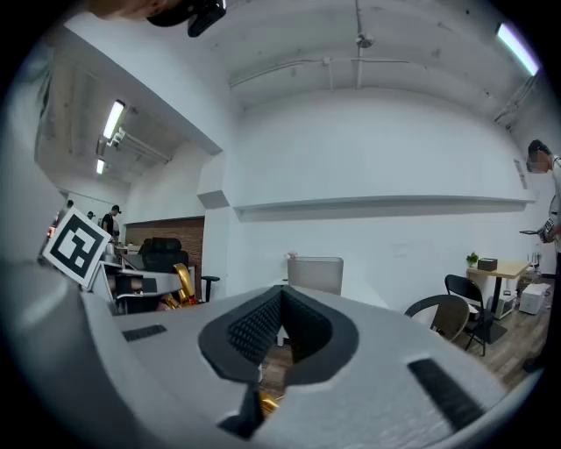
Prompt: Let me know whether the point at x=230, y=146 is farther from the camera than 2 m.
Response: Nope.

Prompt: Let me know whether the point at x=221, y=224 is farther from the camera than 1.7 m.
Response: Nope.

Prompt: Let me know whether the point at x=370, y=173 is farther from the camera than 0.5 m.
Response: Yep.

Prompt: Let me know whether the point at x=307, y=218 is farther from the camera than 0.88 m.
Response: Yep.

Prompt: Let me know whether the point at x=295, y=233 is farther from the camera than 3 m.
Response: Nope.

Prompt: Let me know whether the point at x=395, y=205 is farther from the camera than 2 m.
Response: Nope.

